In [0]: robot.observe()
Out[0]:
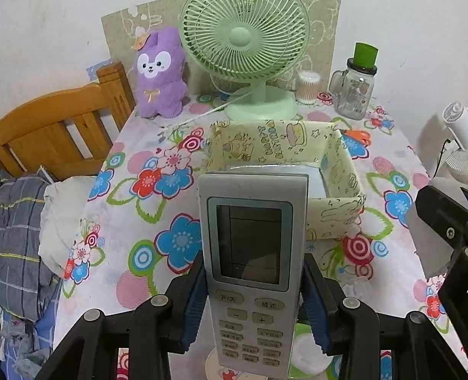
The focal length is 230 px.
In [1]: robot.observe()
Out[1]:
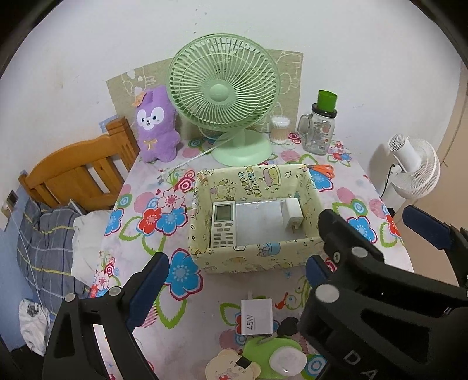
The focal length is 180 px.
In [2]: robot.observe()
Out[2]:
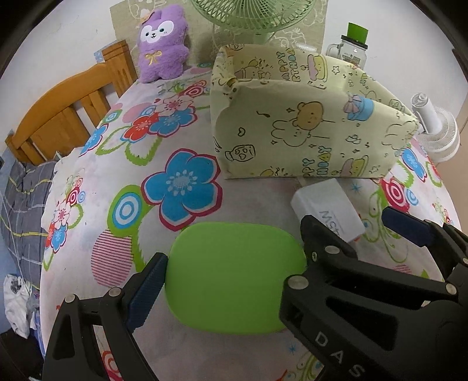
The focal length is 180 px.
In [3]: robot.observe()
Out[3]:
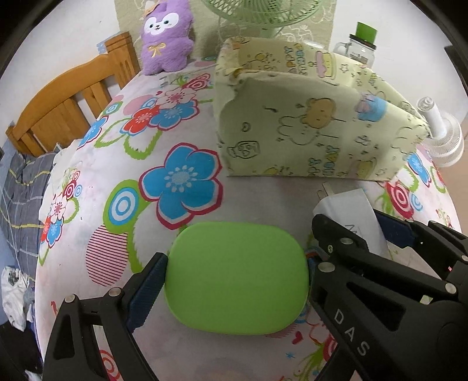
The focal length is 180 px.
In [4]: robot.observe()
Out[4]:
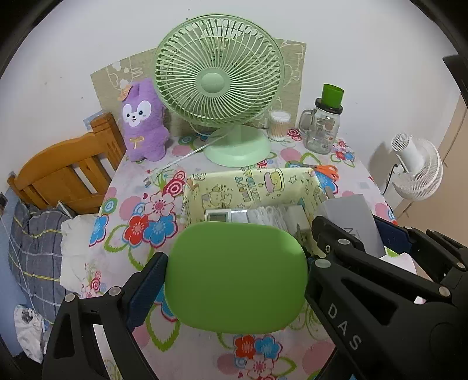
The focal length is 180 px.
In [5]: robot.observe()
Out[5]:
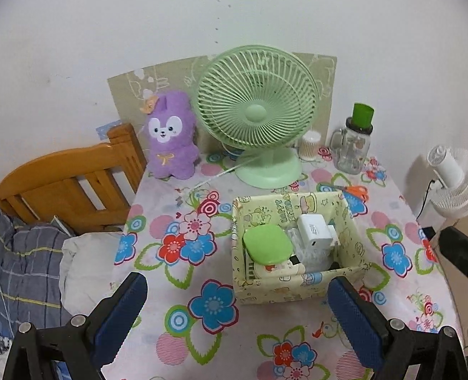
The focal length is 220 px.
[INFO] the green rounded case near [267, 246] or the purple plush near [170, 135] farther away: the purple plush
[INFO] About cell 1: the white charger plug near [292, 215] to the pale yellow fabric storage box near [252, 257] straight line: 0.124 meters
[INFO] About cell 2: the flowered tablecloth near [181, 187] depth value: 0.171 meters
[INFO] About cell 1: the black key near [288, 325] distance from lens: 0.223 meters
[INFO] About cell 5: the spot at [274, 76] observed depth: 0.300 meters
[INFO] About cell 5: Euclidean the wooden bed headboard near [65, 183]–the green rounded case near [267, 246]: 0.746 meters
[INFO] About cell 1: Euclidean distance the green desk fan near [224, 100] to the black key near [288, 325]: 0.391 meters
